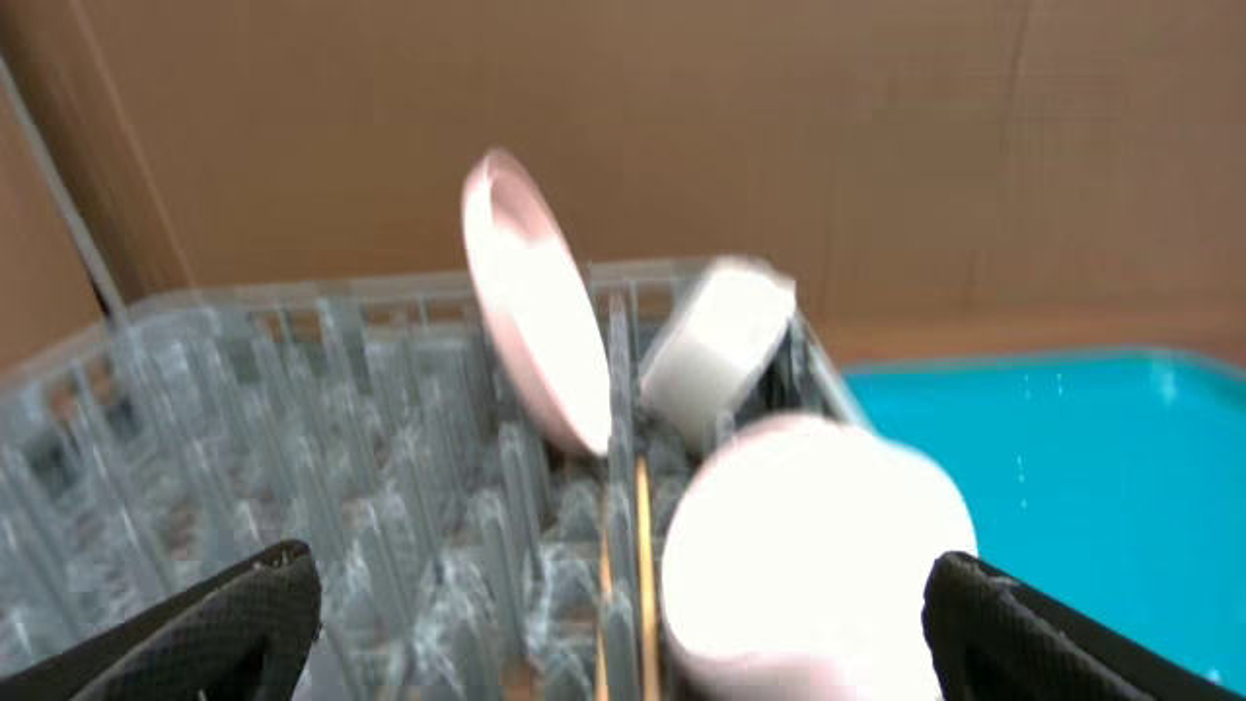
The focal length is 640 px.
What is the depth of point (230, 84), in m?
0.534
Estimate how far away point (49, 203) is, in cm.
58.8
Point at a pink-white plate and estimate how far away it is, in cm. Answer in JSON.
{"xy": [526, 273], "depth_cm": 42.9}
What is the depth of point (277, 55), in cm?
52.2
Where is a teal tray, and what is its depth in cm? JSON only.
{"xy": [1087, 441], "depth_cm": 40.7}
